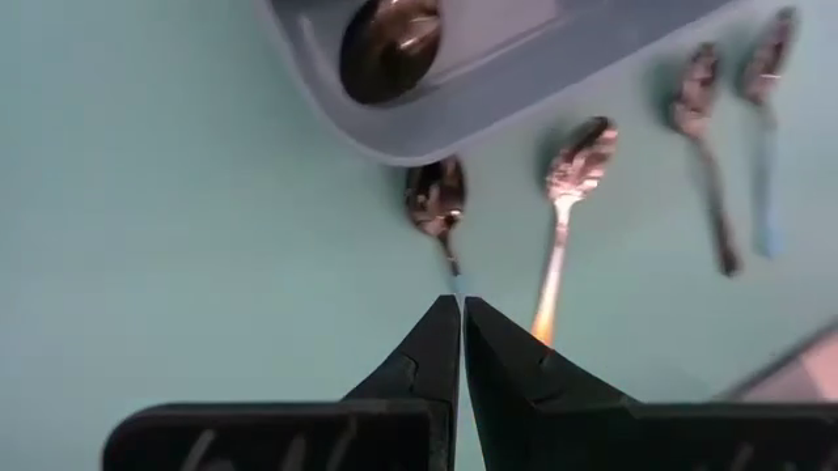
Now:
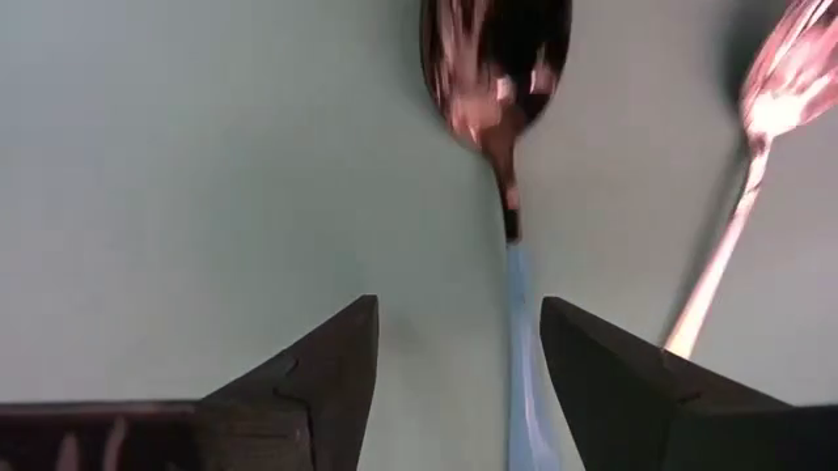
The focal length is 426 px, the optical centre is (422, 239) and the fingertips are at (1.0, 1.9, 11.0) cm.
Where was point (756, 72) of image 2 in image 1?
[552, 177]
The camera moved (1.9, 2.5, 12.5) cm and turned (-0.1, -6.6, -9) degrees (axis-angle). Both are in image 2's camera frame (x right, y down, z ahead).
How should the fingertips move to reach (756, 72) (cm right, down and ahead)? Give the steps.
Match in image 1: (552, 177)
Lens distortion: small
Without the rotation = (552, 177) rotated by (0.1, 6.6, 9) degrees = (616, 199)
Shift in x = 616 - 756 = -140 px
Pixels from centre = 616 - 422 = 194 px
Depth = (focal length * move right - pixels from centre * move ahead) / shift = (426 * 1.9 - 194 * 12.5) / (-140) = (809.4 - 2425) / (-140) = -1615.6 / (-140) = 11.5 cm
Right of the camera = (x - centre x) * depth / focal length = (756 - 422) * 11.5 / 426 = 9.0 cm
Down from the camera = (y - centre y) * depth / focal length = (72 - 239) * 11.5 / 426 = -4.5 cm
From the fingertips = (right, down, depth) - fingertips = (9.0, -4.5, 11.5) - (1.0, 1.9, 11.0) = (8.0, -6.4, 0.5) cm
Would the fingertips close on that exact spot? no
